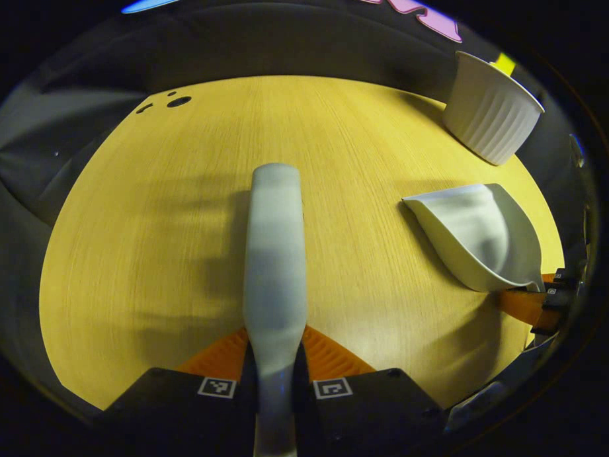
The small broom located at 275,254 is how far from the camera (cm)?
12cm.

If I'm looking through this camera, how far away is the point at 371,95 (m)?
It's roughly 0.34m from the lens.

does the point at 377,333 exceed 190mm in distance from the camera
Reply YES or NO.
NO

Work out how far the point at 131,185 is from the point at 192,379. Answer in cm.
Just about 24cm.

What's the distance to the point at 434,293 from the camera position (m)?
I'd say 0.16m.

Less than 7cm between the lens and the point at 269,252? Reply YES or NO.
NO

